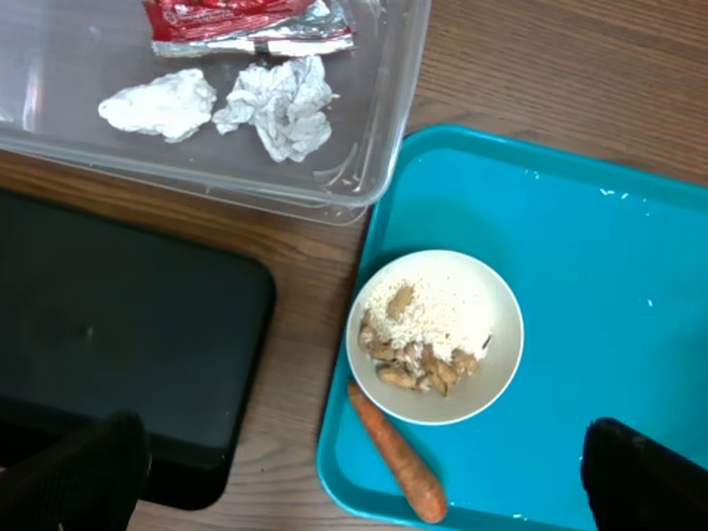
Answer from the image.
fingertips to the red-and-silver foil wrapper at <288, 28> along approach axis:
26.8cm
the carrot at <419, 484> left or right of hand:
Right
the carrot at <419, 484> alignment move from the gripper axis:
Right: 3.9cm, then down: 22.7cm
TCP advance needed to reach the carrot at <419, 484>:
17.5cm
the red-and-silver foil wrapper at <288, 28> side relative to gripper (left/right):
Left
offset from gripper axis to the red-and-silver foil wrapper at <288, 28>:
Left: 5.0cm, then up: 7.5cm
